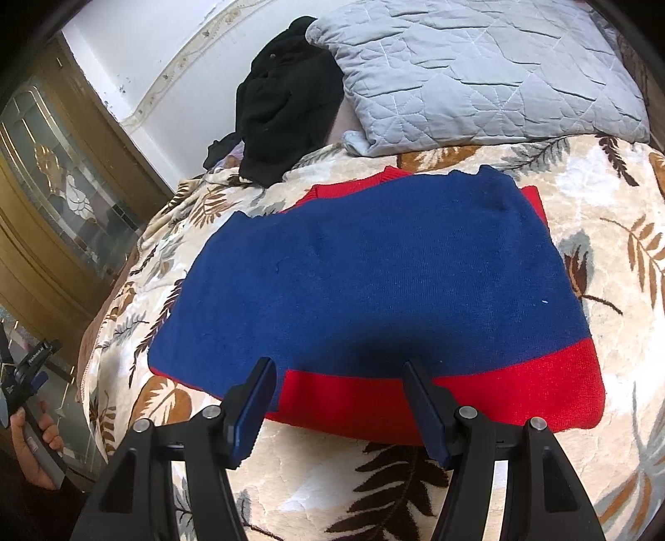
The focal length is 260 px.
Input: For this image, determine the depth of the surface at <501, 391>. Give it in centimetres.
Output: 10.8
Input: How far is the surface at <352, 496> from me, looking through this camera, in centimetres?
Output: 12.0
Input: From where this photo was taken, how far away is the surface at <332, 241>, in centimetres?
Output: 22.9
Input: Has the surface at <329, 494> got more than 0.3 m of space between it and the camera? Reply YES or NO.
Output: NO
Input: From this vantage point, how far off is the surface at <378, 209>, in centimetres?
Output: 23.4
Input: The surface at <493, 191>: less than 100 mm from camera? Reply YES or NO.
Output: NO
